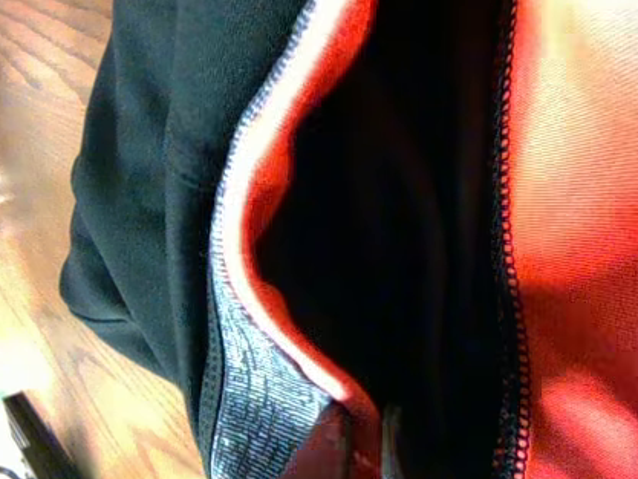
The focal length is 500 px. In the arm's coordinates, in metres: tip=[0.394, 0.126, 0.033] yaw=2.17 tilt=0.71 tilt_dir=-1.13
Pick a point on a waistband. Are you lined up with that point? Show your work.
Waistband: at (615, 291)
Where the gripper would land if lowered vertically: (419, 398)
Gap right in the picture ~ 0.031 m
Gap up in the picture ~ 0.028 m
Picture right, in the arm's axes = (cos(yaw), sin(yaw)) = (cos(2.17), sin(2.17)) = (-0.564, 0.826)
Picture up, in the arm's axes = (-sin(yaw), cos(yaw)) = (-0.826, -0.564)
Move = gap right * picture right + gap up * picture up = 0.031 * (-0.564, 0.826) + 0.028 * (-0.826, -0.564) = (-0.041, 0.010) m
Goal = tip + move = (0.394, 0.126) + (-0.041, 0.010) = (0.353, 0.136) m
Length of the move = sqrt((-0.041)**2 + 0.010**2) = 0.042 m
Lined up (within 0.02 m)? 0.042 >= 0.02, so no
